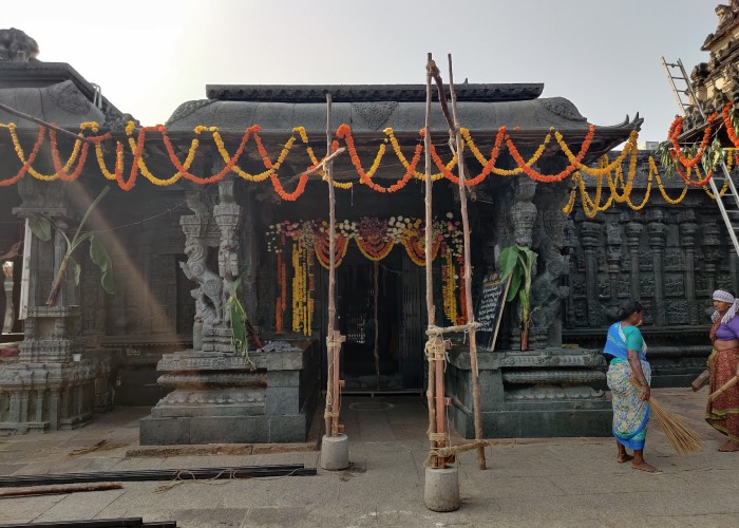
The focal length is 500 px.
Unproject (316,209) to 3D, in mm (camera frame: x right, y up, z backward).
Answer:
(-1015, 1035, -9578)

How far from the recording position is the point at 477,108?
8.10m

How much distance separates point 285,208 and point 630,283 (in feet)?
25.0

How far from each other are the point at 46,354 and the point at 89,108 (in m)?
4.10

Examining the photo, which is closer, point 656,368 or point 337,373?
point 337,373

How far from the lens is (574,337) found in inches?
419

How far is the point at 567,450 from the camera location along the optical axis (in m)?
6.22

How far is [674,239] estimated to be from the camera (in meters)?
11.3

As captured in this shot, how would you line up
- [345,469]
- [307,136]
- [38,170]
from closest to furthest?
[345,469]
[307,136]
[38,170]

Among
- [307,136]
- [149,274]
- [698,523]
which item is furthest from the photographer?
[149,274]

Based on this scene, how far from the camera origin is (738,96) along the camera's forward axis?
6.68 m

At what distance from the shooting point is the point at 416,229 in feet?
30.1

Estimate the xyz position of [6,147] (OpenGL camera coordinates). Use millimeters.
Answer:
(-5793, 1863, -8039)

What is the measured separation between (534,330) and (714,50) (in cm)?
1450

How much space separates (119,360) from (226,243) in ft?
13.3

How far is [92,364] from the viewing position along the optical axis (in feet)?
27.3

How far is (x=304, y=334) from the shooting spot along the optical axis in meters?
9.41

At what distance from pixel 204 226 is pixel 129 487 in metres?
3.64

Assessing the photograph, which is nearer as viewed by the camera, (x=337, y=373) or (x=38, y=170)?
(x=337, y=373)

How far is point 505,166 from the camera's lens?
7738 millimetres

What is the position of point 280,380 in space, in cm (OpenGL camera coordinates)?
(-120, -158, -680)

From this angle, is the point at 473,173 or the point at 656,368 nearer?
the point at 473,173

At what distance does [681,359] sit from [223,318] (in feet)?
32.0
